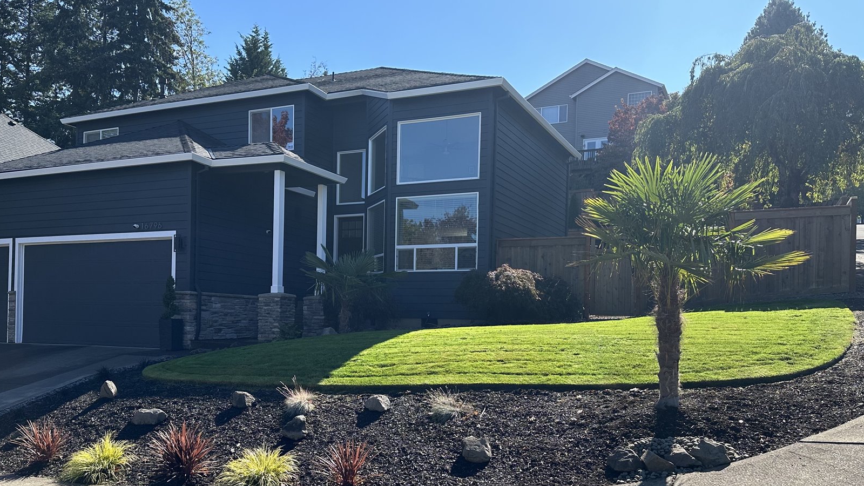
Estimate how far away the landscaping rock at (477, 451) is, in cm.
687.5
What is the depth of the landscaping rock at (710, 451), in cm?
628.1
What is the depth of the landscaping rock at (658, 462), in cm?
628.5
